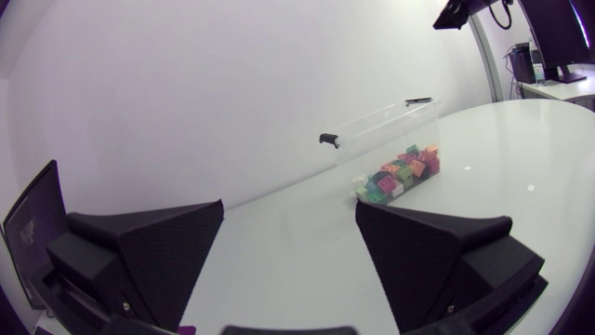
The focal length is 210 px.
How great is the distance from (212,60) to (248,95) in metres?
0.20

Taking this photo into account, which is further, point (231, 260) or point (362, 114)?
point (362, 114)

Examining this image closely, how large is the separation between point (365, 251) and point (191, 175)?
2.303 ft

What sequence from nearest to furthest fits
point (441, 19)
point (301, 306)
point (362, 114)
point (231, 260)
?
1. point (301, 306)
2. point (441, 19)
3. point (231, 260)
4. point (362, 114)

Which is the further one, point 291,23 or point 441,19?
point 291,23

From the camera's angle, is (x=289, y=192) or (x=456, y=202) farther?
(x=289, y=192)

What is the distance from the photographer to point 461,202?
0.29m

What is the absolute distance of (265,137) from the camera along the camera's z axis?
0.79 metres

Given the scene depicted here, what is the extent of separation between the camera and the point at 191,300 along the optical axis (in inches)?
12.60

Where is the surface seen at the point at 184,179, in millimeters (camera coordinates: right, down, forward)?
(-423, 111, 779)

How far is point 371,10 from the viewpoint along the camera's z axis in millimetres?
738

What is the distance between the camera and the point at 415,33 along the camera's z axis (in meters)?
0.78

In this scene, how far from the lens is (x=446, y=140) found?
573 mm

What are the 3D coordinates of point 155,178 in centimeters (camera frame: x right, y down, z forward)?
(-56.4, 11.2, 76.2)

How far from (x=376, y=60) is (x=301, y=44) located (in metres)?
0.33

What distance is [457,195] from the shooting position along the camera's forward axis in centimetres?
31.7

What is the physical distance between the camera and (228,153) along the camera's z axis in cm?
78.5

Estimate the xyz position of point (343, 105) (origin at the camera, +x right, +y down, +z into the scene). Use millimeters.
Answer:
(218, -184, 806)

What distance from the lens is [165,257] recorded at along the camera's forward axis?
5.5 cm

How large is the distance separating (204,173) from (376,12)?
1.02 meters

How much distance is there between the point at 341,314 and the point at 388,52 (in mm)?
938

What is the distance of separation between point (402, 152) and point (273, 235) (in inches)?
14.00

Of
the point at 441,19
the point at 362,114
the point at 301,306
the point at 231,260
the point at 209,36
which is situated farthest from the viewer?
the point at 362,114
